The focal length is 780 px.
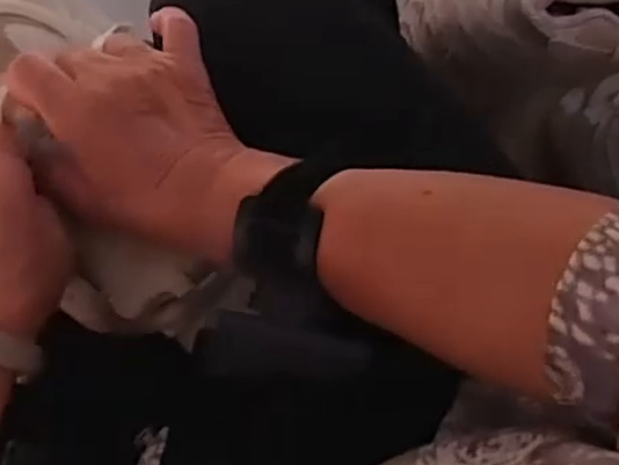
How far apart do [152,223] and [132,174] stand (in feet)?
0.080

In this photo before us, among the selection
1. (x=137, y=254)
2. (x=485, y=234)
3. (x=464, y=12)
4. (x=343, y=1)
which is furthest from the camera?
(x=464, y=12)

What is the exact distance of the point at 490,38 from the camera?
514mm

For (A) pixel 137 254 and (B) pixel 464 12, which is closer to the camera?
(A) pixel 137 254

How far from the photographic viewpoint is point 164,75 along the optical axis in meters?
0.347

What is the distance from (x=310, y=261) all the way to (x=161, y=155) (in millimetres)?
86

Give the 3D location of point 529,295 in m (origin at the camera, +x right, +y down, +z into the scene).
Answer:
(0.067, 0.019, 0.244)

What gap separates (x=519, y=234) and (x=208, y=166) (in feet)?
0.456

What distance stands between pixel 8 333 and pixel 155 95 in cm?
11.8

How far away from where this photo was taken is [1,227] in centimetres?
31.5

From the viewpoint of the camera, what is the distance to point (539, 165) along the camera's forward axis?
0.814 metres

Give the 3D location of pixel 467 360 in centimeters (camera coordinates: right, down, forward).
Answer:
(5.4, 4.3, 27.4)

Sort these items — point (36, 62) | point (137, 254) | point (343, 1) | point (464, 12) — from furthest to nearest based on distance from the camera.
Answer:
point (464, 12)
point (343, 1)
point (137, 254)
point (36, 62)

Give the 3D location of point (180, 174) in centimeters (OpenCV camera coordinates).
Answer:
(-5.5, -2.5, 32.9)

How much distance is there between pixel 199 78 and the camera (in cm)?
35.7

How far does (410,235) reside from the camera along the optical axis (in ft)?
0.898

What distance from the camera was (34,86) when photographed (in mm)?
331

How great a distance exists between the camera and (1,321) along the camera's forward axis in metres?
0.306

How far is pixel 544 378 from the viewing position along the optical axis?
0.824 ft

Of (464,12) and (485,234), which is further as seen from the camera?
(464,12)

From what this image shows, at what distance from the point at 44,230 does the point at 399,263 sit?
15.7cm

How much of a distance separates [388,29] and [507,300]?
0.862ft
